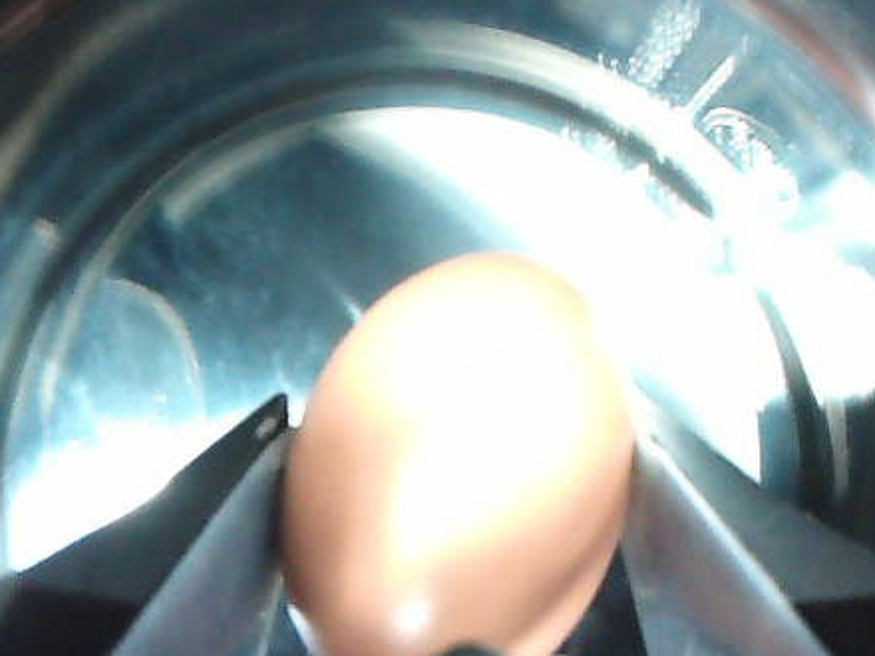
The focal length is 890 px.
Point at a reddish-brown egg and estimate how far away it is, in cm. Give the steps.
Position in the image: (460, 366)
Opposite edges: (285, 478), (631, 478)
Apparent size = 631 − 285 = 346 px
Physical size ≈ 4.4 cm
Distance = focal length × physical size / apparent size = 890 × 4.4 / 346 = 11.3 cm
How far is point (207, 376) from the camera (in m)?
0.158
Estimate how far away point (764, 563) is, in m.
0.093
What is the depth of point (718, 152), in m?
0.156
